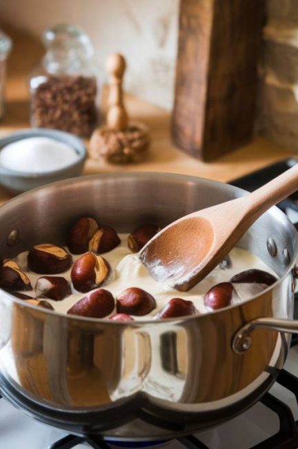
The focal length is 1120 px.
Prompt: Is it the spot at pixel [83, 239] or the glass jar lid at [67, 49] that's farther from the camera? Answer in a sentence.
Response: The glass jar lid at [67, 49] is farther.

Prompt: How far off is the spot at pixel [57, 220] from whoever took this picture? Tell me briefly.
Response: Close to 0.984 m.

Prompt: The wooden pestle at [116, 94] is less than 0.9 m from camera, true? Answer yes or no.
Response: no

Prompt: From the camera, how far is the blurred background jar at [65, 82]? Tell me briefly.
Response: Looks like 1.307 m.

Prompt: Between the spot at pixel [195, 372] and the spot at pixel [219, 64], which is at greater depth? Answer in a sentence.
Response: The spot at pixel [219, 64] lies farther out.

